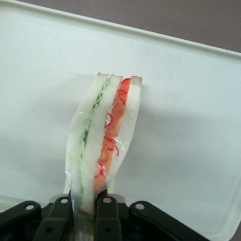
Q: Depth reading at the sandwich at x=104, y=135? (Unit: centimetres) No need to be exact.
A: 14
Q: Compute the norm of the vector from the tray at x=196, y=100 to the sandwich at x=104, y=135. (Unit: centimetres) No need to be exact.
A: 16
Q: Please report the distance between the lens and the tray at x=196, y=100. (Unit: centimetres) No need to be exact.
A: 25
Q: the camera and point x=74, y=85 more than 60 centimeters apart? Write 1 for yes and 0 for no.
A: 0
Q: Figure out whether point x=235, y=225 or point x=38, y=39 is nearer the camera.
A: point x=38, y=39
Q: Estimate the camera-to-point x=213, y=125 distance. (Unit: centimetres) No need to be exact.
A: 26
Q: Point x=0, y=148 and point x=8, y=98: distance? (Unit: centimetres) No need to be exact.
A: 7
